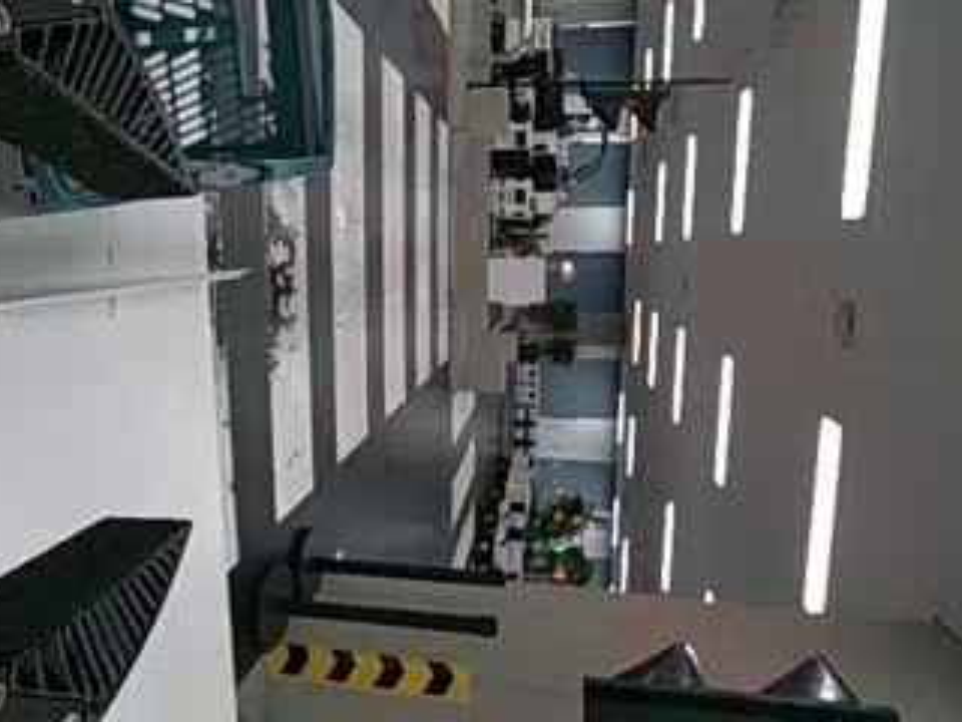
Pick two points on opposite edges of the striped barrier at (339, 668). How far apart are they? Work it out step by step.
Physical span ≈ 79.5 cm
Edges: (266, 659), (469, 684)
Span in the image = √((469 - 266)² + (684 - 659)²) = 205 px
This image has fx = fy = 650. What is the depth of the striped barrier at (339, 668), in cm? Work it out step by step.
Depth = focal length · physical span / span in the image = 650 · 79.5 / 205 = 252.1 cm
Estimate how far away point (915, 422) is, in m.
2.949
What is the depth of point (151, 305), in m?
0.531
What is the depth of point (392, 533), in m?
4.516
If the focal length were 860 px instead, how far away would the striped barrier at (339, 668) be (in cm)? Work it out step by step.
Depth = focal length · physical span / span in the image = 860 · 79.5 / 205 = 333.5 cm
